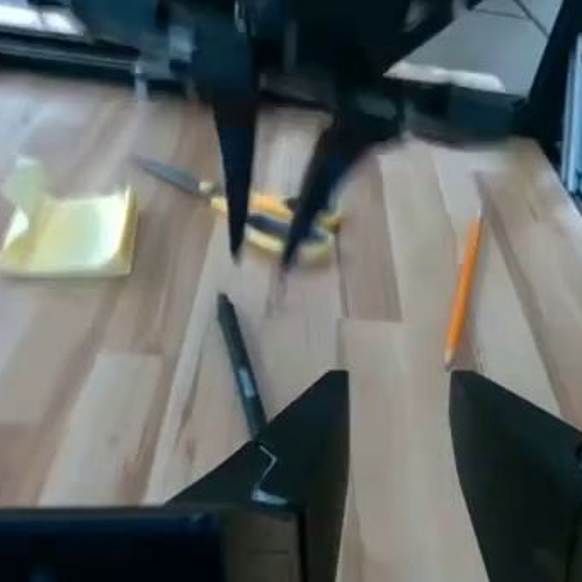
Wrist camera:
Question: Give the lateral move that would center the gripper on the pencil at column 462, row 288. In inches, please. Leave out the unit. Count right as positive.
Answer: 2.5

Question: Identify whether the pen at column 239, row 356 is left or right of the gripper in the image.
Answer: left

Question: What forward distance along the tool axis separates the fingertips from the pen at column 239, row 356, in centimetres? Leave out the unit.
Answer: 19.3

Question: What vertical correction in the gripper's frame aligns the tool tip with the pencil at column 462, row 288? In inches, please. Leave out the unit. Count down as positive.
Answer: 2.8

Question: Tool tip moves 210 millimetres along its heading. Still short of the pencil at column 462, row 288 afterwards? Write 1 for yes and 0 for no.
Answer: 1

